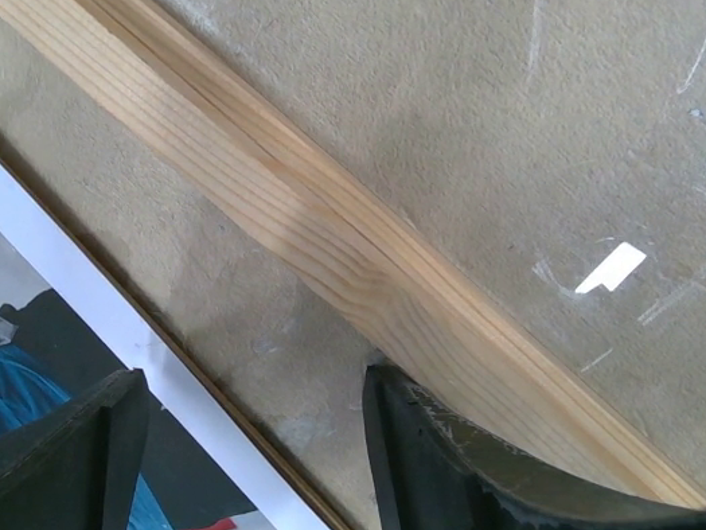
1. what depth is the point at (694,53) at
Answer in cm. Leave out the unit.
11.8
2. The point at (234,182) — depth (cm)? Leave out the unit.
11.8
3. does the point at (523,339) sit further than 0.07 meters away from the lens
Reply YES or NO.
YES.
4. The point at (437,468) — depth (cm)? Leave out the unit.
9.3
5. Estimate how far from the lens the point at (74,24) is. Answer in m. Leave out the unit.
0.113
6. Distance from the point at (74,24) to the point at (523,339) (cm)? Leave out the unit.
12.0
